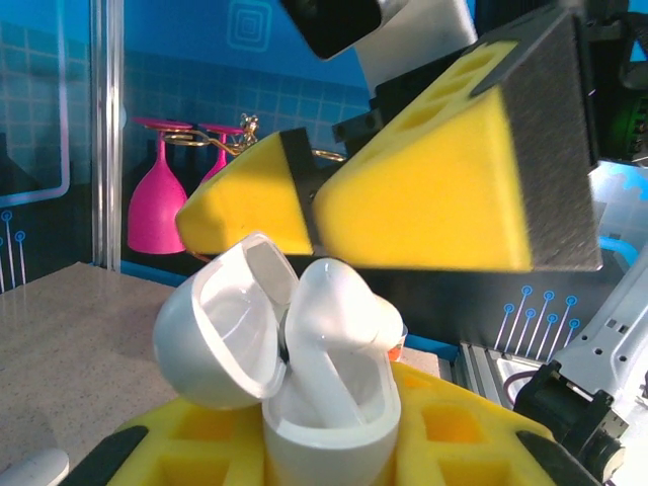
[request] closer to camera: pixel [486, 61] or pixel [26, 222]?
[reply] pixel [486, 61]
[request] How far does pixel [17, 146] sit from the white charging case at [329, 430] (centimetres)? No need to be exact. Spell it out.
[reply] seventy-four centimetres
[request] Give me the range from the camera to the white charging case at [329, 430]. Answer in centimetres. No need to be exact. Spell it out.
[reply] five centimetres
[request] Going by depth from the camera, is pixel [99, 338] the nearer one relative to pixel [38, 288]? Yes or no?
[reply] yes
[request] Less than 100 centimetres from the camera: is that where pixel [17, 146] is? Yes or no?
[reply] yes
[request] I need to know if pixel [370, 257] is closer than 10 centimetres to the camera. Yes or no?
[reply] yes
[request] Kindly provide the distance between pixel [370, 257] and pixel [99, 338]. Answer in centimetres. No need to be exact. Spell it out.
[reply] sixty centimetres
